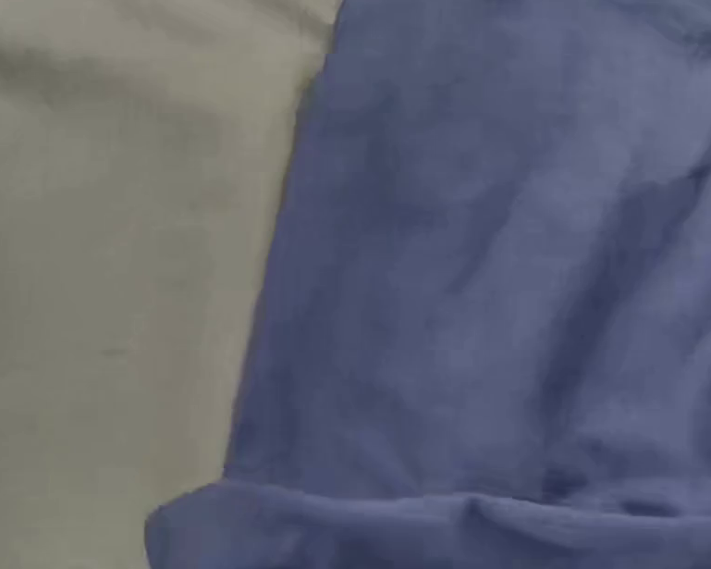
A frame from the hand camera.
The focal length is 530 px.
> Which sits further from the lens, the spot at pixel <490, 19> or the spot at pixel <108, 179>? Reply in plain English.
Farther: the spot at pixel <490, 19>
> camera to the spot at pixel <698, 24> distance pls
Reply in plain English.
I'd estimate 0.227 meters.
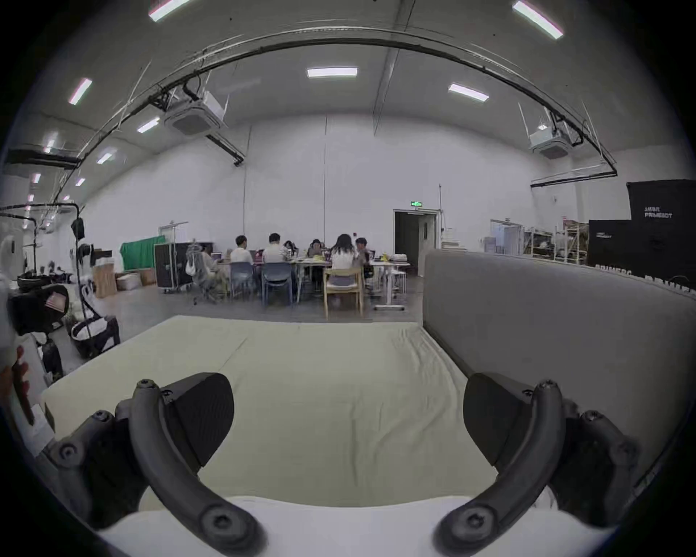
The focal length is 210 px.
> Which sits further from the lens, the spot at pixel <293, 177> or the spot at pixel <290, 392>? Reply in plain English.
Farther: the spot at pixel <293, 177>
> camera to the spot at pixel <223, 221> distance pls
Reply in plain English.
I'd estimate 5.876 meters.
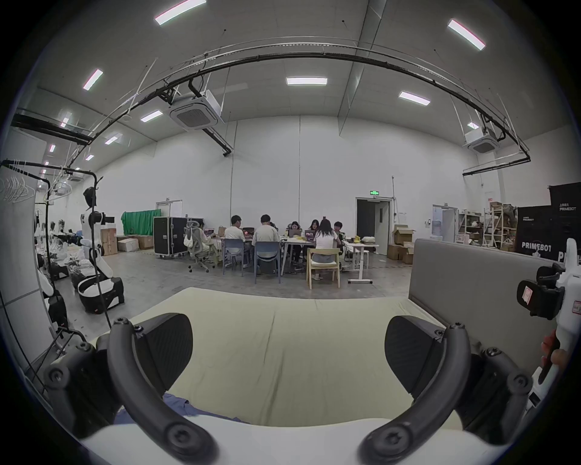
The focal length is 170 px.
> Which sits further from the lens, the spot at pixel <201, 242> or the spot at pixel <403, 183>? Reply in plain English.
Farther: the spot at pixel <403, 183>
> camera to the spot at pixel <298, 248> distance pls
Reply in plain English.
I'd estimate 4.812 meters.
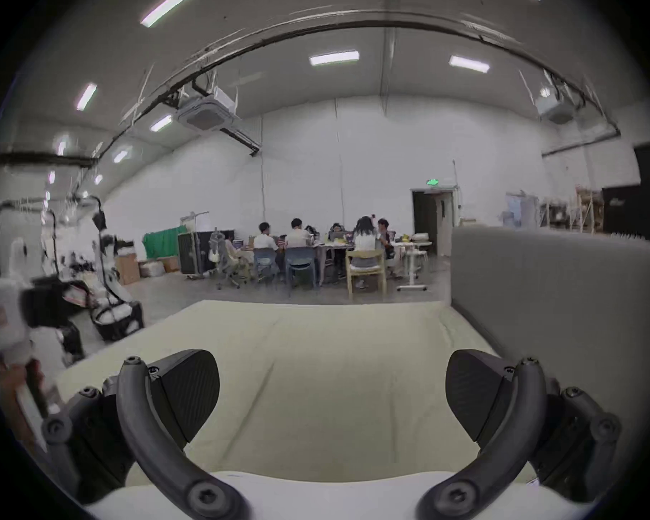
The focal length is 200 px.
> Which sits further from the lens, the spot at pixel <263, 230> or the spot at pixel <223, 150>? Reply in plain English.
Farther: the spot at pixel <223, 150>
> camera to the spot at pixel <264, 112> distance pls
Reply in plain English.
I'd estimate 5.911 meters.
